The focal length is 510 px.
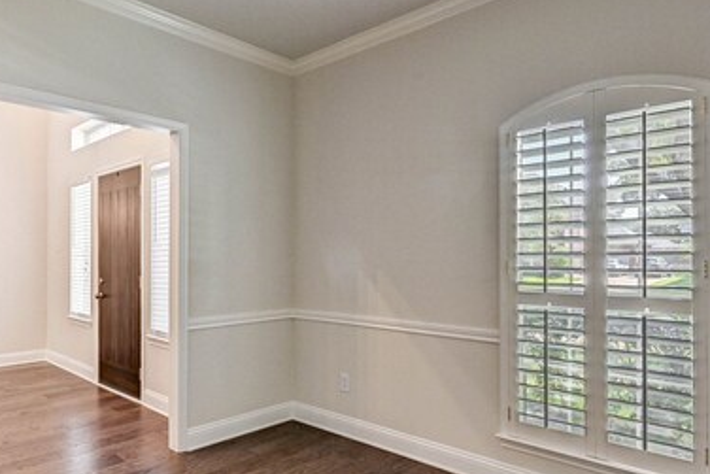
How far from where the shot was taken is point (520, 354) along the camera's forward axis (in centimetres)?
286

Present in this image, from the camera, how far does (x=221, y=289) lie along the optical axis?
3646 mm

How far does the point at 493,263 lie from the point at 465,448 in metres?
1.14

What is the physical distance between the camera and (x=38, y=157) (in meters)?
6.11

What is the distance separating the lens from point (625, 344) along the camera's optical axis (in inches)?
99.0

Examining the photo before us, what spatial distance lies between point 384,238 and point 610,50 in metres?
1.67

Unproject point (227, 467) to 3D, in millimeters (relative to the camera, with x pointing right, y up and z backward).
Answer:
(-814, -1460, -3107)

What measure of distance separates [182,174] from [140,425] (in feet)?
6.62

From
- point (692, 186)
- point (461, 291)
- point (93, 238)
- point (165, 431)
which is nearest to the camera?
point (692, 186)

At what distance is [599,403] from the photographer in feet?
8.48

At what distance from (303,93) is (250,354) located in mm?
2116

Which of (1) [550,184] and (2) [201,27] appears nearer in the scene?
(1) [550,184]

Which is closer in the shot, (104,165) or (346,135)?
(346,135)

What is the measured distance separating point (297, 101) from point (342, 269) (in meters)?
1.46

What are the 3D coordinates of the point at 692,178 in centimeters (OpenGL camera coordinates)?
(147, 25, -238)

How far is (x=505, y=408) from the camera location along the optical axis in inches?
115

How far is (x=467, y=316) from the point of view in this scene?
3.12m

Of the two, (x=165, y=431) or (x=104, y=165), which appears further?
(x=104, y=165)

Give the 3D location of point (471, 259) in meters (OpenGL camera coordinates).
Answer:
(0.68, -0.14, -3.12)

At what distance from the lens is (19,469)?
2.96m

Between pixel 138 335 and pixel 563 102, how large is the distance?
152 inches

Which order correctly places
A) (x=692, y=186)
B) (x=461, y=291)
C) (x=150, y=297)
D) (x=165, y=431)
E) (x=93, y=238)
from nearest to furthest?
(x=692, y=186), (x=461, y=291), (x=165, y=431), (x=150, y=297), (x=93, y=238)

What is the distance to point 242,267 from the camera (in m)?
3.79
